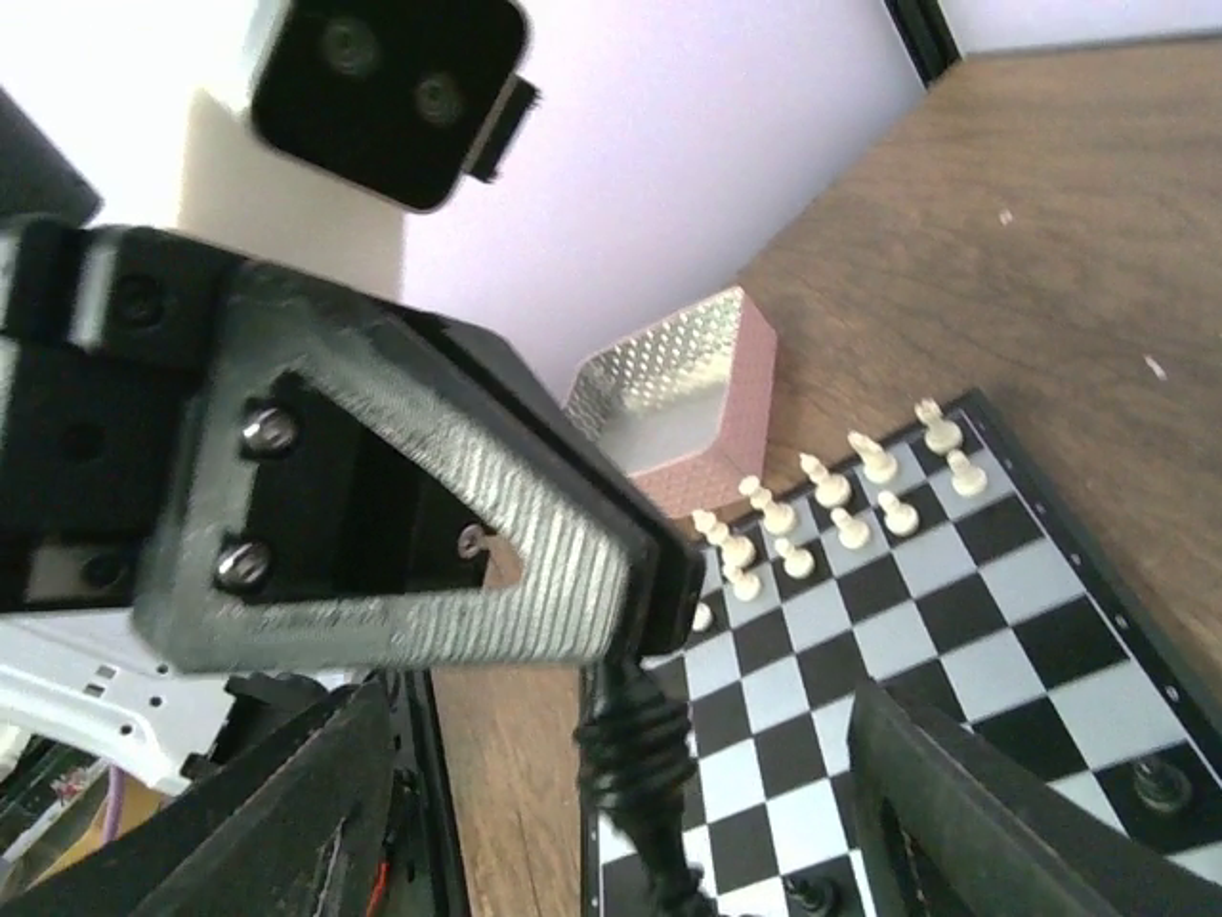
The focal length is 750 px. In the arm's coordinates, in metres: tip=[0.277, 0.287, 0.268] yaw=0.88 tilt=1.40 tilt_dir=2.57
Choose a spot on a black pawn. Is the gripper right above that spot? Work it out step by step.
Black pawn: at (1165, 791)
Where the gripper would land: (619, 727)
Offset right in the picture ≈ 0.055 m
Offset up in the picture ≈ 0.074 m, ignoring height (the point only appears below the landing spot because of the viewpoint)
Picture right, in the arm's axes = (cos(yaw), sin(yaw)) = (cos(0.88), sin(0.88)) = (0.637, 0.771)
Picture up, in the arm's axes = (-sin(yaw), cos(yaw)) = (-0.771, 0.637)
Move = offset right × picture right + offset up × picture up = 0.055 × (0.637, 0.771) + 0.074 × (-0.771, 0.637) = (-0.022, 0.090) m
Goal = tip + move = (0.277, 0.287) + (-0.022, 0.090) = (0.255, 0.377) m
Distance to move = √((-0.022)² + 0.090²) = 0.093 m
Lined up (within 0.02 m)? 0.093 ≥ 0.02, so no
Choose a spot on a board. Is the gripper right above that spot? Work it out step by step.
Board: at (995, 612)
Where the gripper would land: (619, 727)
Offset right in the picture ≈ 0.034 m
Offset up in the picture ≈ 0.162 m
Picture right, in the arm's axes = (cos(yaw), sin(yaw)) = (cos(0.88), sin(0.88)) = (0.637, 0.771)
Picture up, in the arm's axes = (-sin(yaw), cos(yaw)) = (-0.771, 0.637)
Move = offset right × picture right + offset up × picture up = 0.034 × (0.637, 0.771) + 0.162 × (-0.771, 0.637) = (-0.103, 0.129) m
Goal = tip + move = (0.277, 0.287) + (-0.103, 0.129) = (0.174, 0.416) m
Distance to move = √((-0.103)² + 0.129²) = 0.165 m
Lined up (within 0.02 m)? 0.165 ≥ 0.02, so no
